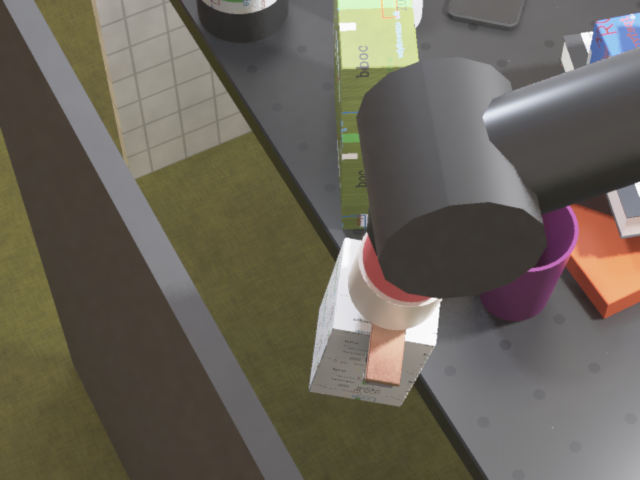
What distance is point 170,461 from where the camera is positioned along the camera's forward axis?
130.2 cm

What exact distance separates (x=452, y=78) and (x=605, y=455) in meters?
0.458

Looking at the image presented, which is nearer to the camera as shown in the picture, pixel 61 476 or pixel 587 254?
pixel 587 254

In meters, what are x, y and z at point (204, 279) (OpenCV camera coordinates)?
(-0.155, 0.053, 1.990)

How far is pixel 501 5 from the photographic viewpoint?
1417 mm

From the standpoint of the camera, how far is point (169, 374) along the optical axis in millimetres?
1070

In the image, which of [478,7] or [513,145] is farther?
[478,7]

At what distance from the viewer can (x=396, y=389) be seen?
1.071 meters

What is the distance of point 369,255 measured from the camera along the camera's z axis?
911 millimetres

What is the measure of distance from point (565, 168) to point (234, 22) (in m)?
0.655

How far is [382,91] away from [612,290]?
0.462 metres

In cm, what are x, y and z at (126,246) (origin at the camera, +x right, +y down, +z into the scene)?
(-13.2, 0.4, 100.7)

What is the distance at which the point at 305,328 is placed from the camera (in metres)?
1.944

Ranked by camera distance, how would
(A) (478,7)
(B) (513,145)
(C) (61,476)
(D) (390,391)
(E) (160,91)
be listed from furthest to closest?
1. (E) (160,91)
2. (C) (61,476)
3. (A) (478,7)
4. (D) (390,391)
5. (B) (513,145)

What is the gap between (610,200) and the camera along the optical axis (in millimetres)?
1226

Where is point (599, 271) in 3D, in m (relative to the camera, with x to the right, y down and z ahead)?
(0.231, 0.026, 1.226)

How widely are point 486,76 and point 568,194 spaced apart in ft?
0.265

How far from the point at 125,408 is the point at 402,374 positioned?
0.521 metres

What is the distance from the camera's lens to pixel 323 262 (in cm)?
200.2

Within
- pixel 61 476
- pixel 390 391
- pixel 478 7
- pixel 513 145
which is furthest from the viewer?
pixel 61 476

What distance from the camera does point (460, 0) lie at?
55.95 inches

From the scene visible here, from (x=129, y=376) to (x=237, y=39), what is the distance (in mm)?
334

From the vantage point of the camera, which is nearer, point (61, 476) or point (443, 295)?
point (443, 295)
